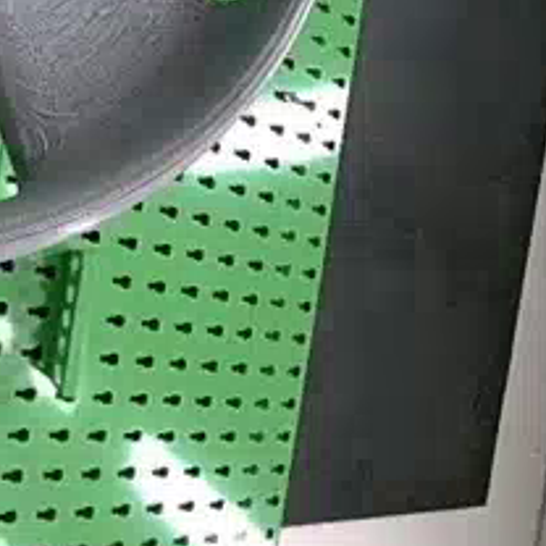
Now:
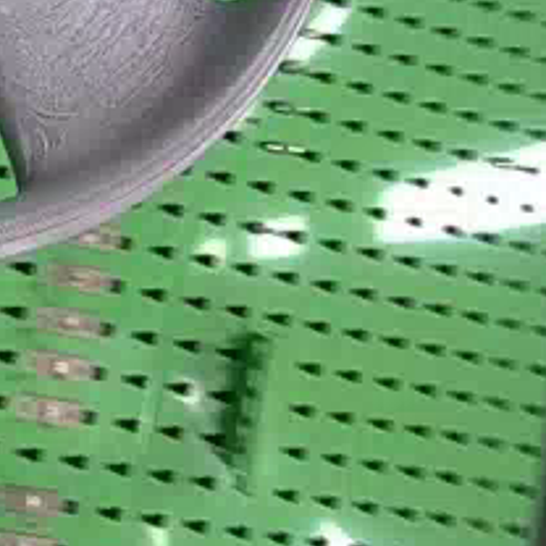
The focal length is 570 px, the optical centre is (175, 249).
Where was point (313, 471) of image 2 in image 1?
[126, 374]
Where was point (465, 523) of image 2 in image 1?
[252, 404]
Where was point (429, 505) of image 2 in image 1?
[223, 392]
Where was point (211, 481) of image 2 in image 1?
[31, 392]
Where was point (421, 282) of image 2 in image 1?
[217, 201]
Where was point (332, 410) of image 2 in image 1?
[142, 318]
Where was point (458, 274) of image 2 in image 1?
[246, 194]
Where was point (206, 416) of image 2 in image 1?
[24, 331]
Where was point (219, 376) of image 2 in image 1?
[34, 294]
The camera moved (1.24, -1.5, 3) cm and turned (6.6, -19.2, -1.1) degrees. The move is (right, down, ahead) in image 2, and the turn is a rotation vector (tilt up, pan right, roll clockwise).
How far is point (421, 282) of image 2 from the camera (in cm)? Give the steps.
In image 1: (217, 201)
Lens distortion: small
With the camera's turn undone = (217, 201) rotated by (-6.6, 19.2, 1.1) degrees = (422, 269)
Parallax in y = 269 - 282 = -13 px
Pixels from centre = 269 - 249 = 20 px
Depth = (focal length × move down - pixels from centre × move ahead) / parallax = (570 × (-1.5) - 20 × 3) / (-13) = (-855 - 60) / (-13) = -915 / (-13) = 70.4 cm
